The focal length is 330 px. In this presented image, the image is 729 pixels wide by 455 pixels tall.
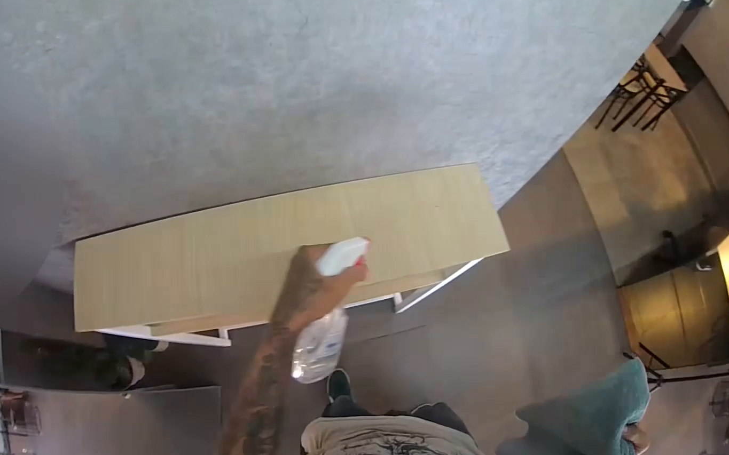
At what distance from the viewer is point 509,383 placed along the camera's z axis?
162.9 centimetres

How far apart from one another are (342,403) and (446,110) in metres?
0.780

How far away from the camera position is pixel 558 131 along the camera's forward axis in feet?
1.911

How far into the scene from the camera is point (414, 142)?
21.31 inches

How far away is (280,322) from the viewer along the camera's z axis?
1.149ft

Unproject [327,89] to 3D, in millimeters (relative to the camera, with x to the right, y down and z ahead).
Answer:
(-45, -170, 377)

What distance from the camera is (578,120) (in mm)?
558

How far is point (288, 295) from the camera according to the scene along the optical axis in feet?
1.202

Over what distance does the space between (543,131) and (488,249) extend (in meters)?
0.270

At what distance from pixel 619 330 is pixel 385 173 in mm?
1909

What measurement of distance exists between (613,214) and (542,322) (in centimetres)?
95.9

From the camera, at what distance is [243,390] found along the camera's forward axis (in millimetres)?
333

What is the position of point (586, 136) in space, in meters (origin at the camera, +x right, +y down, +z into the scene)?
(1.792, -0.740, 2.122)

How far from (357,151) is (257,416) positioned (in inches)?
16.35

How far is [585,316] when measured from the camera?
4.971 ft

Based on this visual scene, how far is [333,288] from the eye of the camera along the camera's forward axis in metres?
0.373

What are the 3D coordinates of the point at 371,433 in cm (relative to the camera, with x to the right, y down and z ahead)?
(1.1, 31.3, 42.7)
